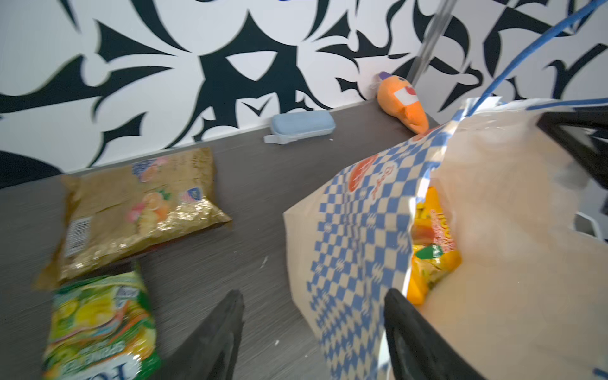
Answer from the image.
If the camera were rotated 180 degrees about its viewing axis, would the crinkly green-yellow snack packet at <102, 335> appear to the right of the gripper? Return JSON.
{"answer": "yes"}
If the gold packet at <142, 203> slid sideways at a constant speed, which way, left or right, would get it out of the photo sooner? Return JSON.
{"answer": "left"}
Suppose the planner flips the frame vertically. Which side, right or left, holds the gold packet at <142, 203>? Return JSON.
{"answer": "left"}
